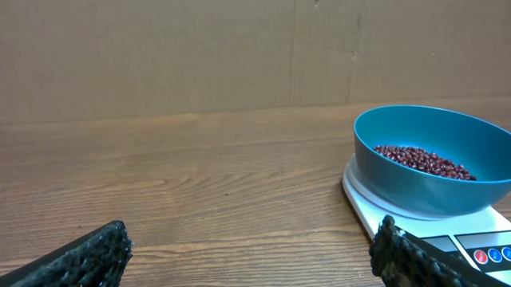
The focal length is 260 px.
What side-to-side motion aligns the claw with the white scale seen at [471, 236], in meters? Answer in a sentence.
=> The side-to-side move that centers the gripper on the white scale seen at [471, 236] is 0.220 meters to the right.
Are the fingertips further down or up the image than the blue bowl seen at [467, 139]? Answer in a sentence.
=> The fingertips are further down in the image.
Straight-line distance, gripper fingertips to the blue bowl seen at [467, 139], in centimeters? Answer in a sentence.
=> The blue bowl seen at [467, 139] is located 35.4 centimeters from the end effector's fingertips.
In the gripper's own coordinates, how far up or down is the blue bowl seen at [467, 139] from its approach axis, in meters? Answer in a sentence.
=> The gripper's vertical error to the blue bowl seen at [467, 139], expressed in its own frame, is 0.065 meters down.
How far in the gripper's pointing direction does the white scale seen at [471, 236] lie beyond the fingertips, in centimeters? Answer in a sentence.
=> Depth-wise, along the approach, the white scale seen at [471, 236] lies in front of the fingers by 12.4 centimeters.
